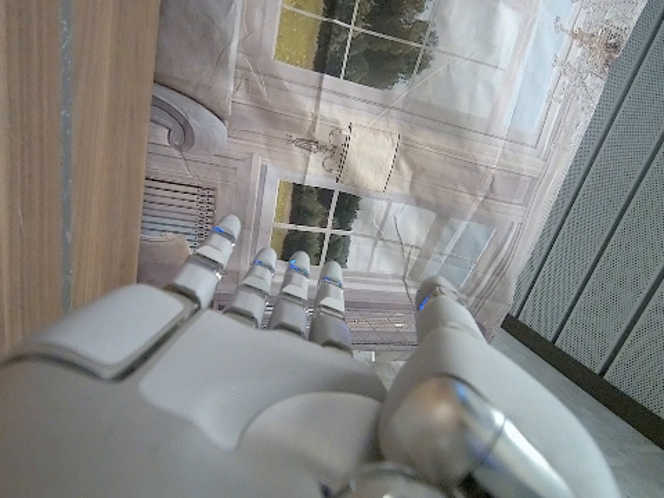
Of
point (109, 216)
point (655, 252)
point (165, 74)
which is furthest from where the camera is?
point (655, 252)

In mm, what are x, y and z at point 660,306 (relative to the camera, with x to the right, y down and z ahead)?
(1095, 181, 1127)

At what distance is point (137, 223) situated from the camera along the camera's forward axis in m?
0.53

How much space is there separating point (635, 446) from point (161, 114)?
1.54 meters

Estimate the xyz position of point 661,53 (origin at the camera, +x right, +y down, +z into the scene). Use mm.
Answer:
(1208, -665, 1270)

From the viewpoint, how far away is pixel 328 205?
0.67 metres

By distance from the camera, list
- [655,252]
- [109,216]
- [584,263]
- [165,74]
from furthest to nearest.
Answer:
[584,263] > [655,252] > [165,74] > [109,216]

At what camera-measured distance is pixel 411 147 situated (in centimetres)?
64.8

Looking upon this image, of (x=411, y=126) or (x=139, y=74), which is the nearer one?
(x=139, y=74)

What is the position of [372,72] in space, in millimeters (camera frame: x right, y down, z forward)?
(72, -298, 584)

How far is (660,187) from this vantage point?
119.4 centimetres

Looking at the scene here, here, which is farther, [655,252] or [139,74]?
[655,252]

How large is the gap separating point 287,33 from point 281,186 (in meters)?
0.24

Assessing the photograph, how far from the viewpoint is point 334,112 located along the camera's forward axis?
593 millimetres

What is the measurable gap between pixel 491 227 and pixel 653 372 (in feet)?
2.97

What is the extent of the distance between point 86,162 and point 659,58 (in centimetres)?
184.3

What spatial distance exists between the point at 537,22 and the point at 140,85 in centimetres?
67.9

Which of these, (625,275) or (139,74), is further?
(625,275)

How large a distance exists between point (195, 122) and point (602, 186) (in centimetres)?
156.8

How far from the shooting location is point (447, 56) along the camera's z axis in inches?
22.56

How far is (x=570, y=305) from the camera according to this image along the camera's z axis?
54.34 inches

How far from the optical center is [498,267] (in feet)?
2.56

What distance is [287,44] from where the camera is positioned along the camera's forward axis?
54.0 centimetres
